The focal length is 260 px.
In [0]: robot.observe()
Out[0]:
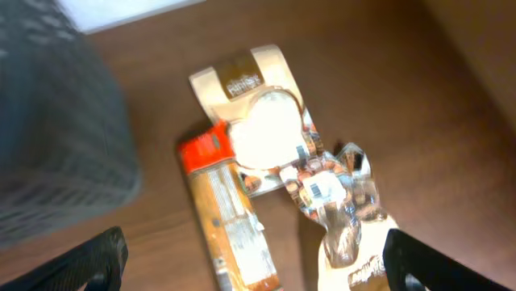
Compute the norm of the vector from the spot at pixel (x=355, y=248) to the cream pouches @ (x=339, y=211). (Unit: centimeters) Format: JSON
{"result_cm": 5.2}
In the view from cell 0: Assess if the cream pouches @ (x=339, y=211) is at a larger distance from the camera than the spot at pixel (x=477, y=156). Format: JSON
{"result": false}
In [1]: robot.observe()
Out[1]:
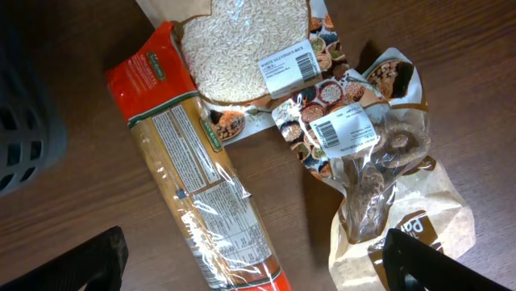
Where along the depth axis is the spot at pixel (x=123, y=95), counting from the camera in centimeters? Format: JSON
{"result_cm": 22.5}
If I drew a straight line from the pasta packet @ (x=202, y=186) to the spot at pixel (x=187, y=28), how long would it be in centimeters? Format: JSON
{"result_cm": 14.2}
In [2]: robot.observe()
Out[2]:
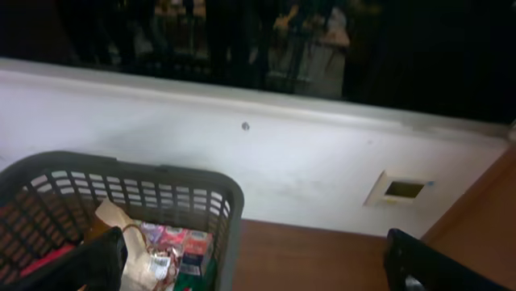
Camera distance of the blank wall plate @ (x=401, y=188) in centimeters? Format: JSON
{"result_cm": 65.4}
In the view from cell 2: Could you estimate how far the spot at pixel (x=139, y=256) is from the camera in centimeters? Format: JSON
{"result_cm": 49.0}
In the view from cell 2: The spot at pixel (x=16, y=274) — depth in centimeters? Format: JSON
{"result_cm": 48.4}
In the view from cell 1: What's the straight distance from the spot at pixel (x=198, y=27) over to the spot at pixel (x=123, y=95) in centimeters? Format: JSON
{"result_cm": 8.9}
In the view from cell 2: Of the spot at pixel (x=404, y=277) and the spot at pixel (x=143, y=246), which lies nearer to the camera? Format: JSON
{"result": "spot at pixel (x=404, y=277)"}
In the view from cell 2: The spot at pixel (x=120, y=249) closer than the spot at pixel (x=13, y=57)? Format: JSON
{"result": true}
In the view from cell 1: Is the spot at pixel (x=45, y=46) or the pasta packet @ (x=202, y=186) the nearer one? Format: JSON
{"result": "pasta packet @ (x=202, y=186)"}
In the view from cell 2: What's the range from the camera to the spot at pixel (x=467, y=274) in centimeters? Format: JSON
{"result_cm": 6.3}
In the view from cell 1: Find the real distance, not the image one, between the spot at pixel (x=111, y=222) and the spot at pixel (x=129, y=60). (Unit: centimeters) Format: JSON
{"result_cm": 18.1}
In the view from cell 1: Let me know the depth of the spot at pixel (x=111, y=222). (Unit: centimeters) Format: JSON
{"result_cm": 29.0}
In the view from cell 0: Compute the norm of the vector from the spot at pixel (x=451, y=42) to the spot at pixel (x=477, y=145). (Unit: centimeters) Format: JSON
{"result_cm": 20.2}
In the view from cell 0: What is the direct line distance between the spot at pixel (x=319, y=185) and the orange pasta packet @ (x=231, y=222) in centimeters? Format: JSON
{"result_cm": 13.2}
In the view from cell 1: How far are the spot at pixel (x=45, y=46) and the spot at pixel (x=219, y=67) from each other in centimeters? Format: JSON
{"result_cm": 19.3}
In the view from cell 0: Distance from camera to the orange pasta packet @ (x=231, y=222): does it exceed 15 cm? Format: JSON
{"result": true}
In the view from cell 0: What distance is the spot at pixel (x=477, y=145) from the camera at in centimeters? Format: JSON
{"result_cm": 42.5}
